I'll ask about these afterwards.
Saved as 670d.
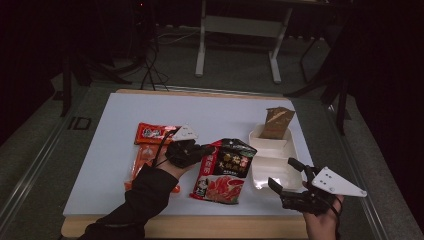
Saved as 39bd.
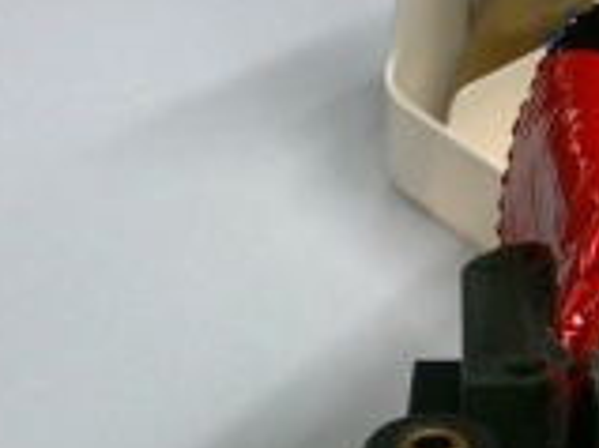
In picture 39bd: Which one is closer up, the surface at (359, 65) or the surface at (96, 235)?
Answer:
The surface at (96, 235).
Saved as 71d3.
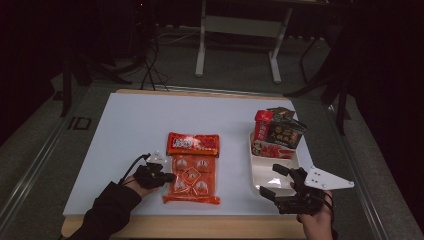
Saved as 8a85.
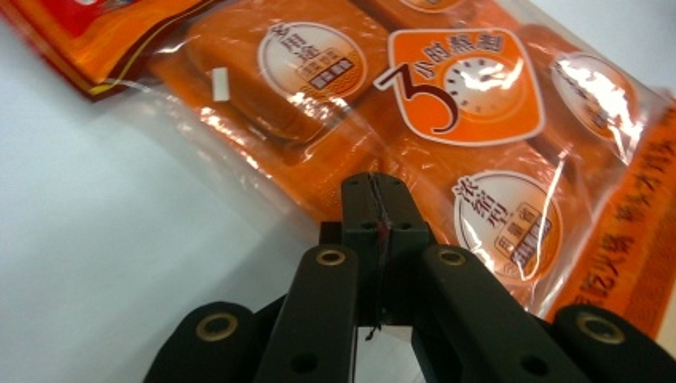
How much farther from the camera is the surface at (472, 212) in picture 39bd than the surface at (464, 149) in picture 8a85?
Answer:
0.205 m.
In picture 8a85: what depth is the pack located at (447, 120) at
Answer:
About 0.105 m.
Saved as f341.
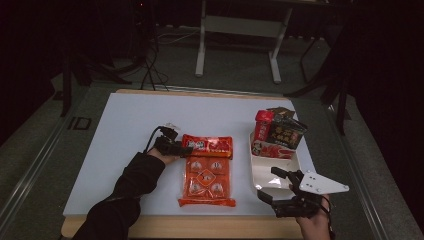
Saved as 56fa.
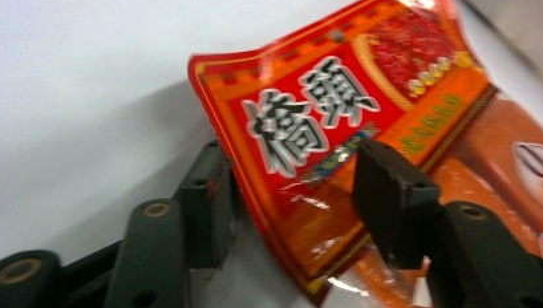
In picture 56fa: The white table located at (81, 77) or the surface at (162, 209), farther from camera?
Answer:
The white table located at (81, 77).
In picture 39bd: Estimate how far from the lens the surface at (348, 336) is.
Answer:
About 0.293 m.
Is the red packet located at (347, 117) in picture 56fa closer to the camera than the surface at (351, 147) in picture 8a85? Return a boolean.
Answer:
False
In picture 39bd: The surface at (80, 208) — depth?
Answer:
About 0.333 m.
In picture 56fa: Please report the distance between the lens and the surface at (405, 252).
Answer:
About 0.074 m.
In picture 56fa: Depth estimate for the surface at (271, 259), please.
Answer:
About 0.103 m.
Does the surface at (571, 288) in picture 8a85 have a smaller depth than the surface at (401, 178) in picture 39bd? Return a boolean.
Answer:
True
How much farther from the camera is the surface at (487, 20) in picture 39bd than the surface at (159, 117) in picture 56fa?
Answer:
0.202 m.
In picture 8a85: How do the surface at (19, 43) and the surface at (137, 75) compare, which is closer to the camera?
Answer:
The surface at (137, 75).
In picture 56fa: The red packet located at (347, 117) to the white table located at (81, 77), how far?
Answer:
About 0.106 m.
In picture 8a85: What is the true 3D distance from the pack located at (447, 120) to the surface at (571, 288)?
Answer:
About 0.059 m.
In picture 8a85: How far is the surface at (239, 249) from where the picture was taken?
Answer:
About 0.109 m.
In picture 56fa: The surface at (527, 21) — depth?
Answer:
About 0.200 m.
